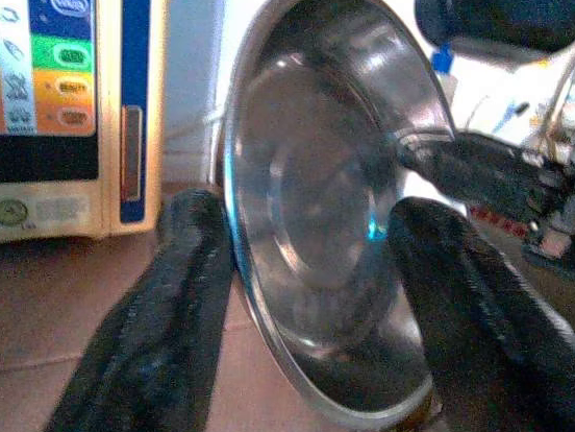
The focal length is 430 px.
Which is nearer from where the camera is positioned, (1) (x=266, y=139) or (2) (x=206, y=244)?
(2) (x=206, y=244)

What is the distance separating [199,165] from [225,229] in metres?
0.416

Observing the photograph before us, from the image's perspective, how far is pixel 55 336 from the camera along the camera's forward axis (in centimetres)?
23.8

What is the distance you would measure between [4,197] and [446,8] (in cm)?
54.5

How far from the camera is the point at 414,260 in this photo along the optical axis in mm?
89

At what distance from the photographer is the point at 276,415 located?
0.716ft

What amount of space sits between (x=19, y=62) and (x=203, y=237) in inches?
9.12

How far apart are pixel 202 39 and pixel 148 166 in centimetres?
21.0

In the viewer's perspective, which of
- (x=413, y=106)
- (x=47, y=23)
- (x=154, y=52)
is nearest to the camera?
(x=413, y=106)

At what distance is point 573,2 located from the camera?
56.5cm

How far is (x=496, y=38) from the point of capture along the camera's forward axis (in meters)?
0.563

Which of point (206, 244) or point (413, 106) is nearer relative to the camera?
point (206, 244)

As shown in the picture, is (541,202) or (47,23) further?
(47,23)

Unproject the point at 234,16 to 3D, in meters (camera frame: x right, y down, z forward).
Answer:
(-0.059, -0.223, 0.456)

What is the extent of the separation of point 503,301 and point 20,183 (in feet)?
0.944

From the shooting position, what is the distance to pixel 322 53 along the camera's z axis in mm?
180

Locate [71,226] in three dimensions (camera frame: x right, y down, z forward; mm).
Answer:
(-152, 8, 292)

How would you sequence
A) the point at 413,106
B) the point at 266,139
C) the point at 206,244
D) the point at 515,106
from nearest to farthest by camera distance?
the point at 206,244
the point at 266,139
the point at 413,106
the point at 515,106

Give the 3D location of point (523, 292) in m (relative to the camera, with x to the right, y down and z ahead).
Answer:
(0.037, 0.012, 0.065)

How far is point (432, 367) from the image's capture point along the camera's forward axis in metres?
0.082

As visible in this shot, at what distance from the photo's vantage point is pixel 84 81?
0.260 meters

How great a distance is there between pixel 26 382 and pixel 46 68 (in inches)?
6.94

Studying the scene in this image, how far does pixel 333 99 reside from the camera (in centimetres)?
19.2
